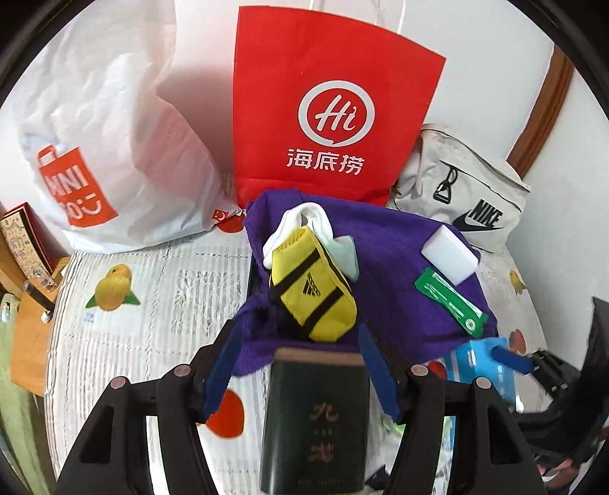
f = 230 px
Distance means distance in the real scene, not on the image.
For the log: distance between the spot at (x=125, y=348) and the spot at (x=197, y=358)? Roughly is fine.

19 centimetres

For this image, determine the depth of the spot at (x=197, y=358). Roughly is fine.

8 centimetres

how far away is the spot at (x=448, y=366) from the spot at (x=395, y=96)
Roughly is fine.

33 centimetres

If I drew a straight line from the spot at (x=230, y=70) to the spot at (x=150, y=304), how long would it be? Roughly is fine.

32 centimetres

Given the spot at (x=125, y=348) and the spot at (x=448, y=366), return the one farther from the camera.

The spot at (x=448, y=366)

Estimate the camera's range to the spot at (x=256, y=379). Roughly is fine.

20 centimetres

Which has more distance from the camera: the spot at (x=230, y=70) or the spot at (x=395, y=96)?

The spot at (x=230, y=70)

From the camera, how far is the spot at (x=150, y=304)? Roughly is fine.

22 centimetres

